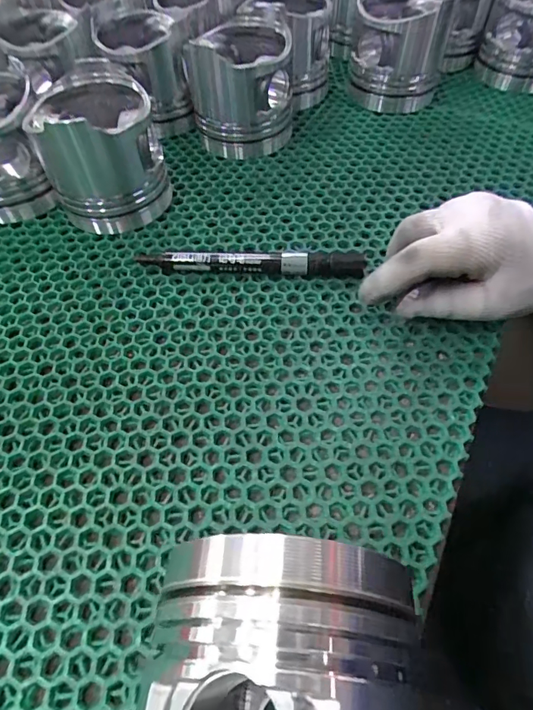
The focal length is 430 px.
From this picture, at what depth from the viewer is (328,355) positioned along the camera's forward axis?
278 millimetres

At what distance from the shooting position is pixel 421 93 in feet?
1.393

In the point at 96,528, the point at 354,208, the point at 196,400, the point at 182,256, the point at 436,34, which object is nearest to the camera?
the point at 96,528

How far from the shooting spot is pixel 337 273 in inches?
12.09

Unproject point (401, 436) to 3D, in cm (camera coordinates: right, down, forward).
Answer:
(7.6, 4.6, 24.5)

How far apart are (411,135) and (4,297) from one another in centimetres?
38.4

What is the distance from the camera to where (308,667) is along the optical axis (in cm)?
11.1

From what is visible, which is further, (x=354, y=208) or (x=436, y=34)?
(x=436, y=34)

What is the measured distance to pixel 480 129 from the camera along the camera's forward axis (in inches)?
16.36

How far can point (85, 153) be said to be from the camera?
0.982 ft

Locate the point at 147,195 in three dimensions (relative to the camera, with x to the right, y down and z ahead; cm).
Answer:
(-9.7, -12.9, 35.1)

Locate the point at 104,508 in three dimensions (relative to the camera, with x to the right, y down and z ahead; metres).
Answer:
(-0.084, 0.080, 0.225)

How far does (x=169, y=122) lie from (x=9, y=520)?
36.7 centimetres

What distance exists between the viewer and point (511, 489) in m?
0.368

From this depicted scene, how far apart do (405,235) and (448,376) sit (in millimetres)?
90

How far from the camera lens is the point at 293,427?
251mm

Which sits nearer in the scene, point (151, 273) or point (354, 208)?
point (151, 273)

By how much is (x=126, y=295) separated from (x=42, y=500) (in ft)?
0.474

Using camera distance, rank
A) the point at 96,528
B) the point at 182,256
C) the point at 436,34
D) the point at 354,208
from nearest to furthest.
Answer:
the point at 96,528
the point at 182,256
the point at 354,208
the point at 436,34

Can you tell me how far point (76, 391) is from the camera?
26.5 centimetres

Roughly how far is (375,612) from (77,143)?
318 mm

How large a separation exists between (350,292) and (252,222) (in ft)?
0.335

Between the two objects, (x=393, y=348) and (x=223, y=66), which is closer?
(x=393, y=348)
